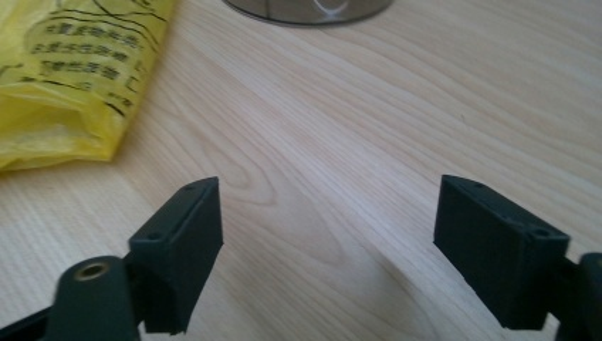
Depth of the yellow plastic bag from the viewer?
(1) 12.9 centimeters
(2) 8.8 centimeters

1

